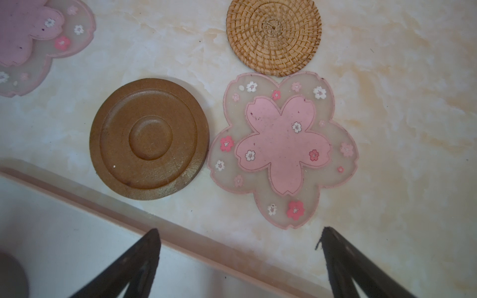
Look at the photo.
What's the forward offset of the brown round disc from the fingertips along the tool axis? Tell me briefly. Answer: 9 centimeters along the approach axis.
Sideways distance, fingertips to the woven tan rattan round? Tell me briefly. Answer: Roughly 4 centimeters right.
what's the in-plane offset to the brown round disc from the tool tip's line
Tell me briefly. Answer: Shift 9 centimeters left and 2 centimeters up.
